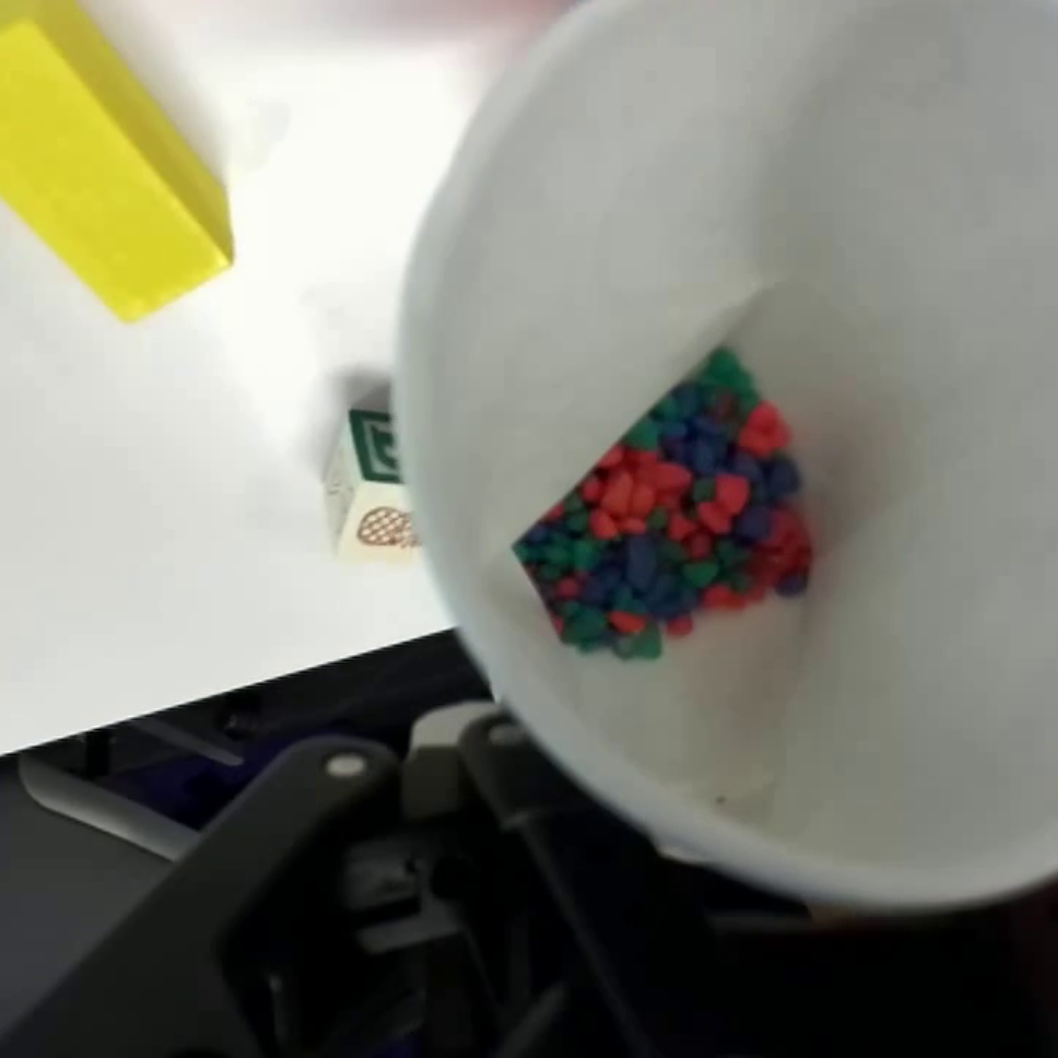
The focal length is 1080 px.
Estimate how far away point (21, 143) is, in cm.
20.1
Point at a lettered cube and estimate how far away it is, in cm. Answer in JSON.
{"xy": [378, 492], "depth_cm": 28.5}
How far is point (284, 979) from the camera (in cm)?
9.6
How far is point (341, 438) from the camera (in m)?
0.298
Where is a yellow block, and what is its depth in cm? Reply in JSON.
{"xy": [75, 155], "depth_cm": 20.5}
